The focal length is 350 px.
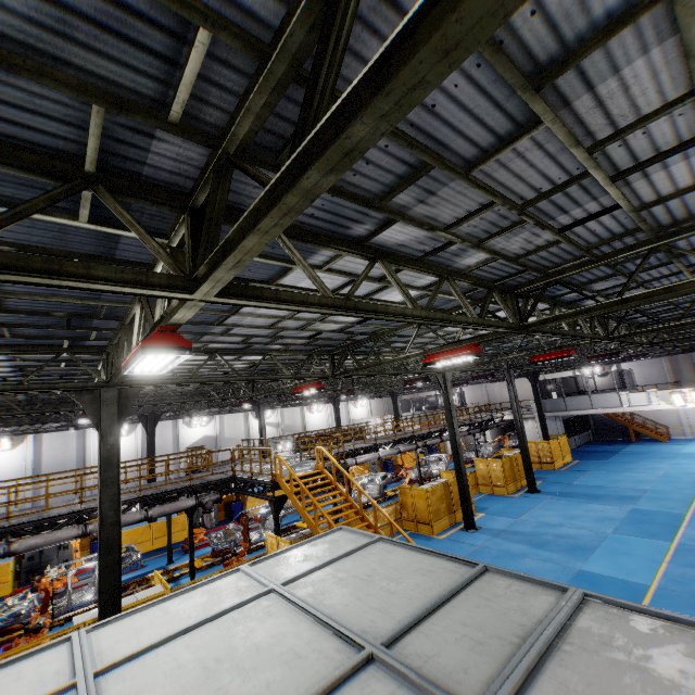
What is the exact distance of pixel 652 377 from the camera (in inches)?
1400

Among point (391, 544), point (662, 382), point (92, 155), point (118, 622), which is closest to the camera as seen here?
point (92, 155)

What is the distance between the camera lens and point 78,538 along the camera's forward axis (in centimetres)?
1277

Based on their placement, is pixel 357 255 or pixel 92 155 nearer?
pixel 92 155

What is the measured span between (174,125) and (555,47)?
3.05 meters

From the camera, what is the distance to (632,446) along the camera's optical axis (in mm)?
32688

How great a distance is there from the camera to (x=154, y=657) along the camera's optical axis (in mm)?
3479

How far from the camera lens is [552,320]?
7.97 meters

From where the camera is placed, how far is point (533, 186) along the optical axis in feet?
14.6

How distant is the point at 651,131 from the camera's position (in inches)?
147

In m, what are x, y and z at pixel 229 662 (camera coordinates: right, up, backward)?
(-1.11, -2.96, -3.26)

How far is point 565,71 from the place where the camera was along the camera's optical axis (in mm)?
2787

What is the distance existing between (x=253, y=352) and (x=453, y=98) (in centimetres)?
1032

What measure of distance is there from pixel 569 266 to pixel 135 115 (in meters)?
8.27

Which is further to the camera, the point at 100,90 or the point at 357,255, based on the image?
the point at 357,255

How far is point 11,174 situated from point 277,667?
16.8ft

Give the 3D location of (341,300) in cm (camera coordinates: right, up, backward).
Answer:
(-8, 66, -486)

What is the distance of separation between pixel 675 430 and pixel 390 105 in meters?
46.6

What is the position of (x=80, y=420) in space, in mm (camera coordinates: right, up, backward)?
(-11879, -3266, -15484)

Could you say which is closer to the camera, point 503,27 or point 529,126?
point 503,27

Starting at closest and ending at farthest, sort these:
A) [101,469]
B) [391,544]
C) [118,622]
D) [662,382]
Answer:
[118,622], [391,544], [101,469], [662,382]

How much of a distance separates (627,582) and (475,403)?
35978 mm

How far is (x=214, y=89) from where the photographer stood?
2.65 m
